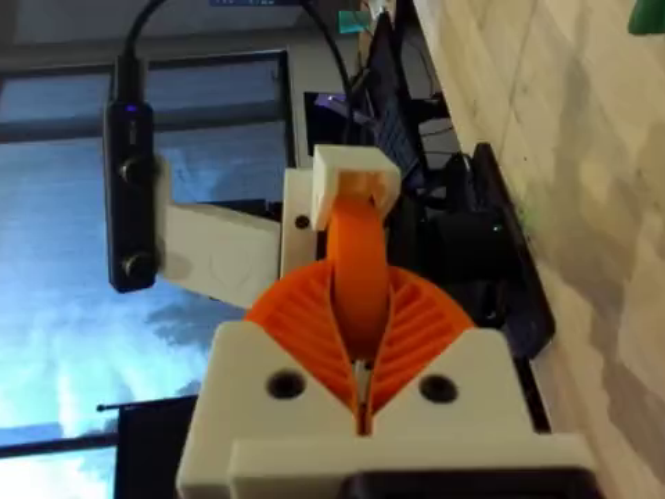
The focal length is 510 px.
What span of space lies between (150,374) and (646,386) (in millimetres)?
1602

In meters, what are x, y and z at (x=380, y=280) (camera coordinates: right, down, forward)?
(0.016, 0.011, 0.170)

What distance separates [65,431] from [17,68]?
1.783 metres

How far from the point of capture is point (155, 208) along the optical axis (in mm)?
328

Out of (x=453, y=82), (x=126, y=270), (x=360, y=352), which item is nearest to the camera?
(x=360, y=352)

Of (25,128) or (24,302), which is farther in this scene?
(25,128)

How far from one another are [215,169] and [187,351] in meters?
0.934

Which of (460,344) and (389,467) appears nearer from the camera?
(389,467)

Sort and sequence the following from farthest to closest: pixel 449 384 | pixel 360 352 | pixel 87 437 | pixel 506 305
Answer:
pixel 87 437
pixel 506 305
pixel 360 352
pixel 449 384

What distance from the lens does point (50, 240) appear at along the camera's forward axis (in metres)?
1.893

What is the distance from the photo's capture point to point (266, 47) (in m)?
2.630

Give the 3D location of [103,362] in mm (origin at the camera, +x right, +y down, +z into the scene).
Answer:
(-741, 366, 1666)

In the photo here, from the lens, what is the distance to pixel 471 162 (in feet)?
1.641

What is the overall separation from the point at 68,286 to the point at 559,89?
1827 millimetres

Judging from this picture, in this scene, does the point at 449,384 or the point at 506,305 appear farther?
the point at 506,305

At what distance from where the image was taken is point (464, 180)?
1.696 feet

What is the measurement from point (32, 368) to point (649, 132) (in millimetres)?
1844

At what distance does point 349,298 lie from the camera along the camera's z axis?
6.69 inches

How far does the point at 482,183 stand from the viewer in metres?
0.472

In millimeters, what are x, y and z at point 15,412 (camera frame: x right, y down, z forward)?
(-970, 500, 1587)

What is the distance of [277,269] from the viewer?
303mm

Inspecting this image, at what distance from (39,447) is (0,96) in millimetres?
1617

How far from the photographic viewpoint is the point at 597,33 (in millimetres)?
284
